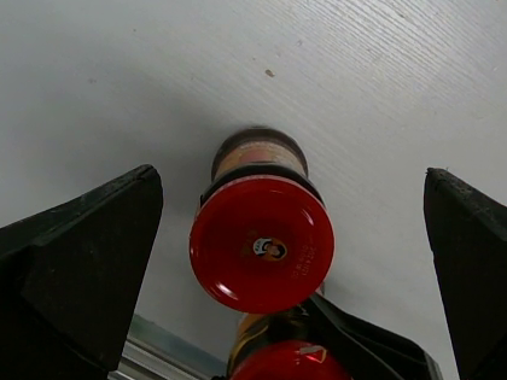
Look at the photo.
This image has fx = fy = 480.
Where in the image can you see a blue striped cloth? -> no blue striped cloth in view
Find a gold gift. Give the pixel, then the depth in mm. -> no gold gift in this image
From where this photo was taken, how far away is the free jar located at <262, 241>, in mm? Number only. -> 214
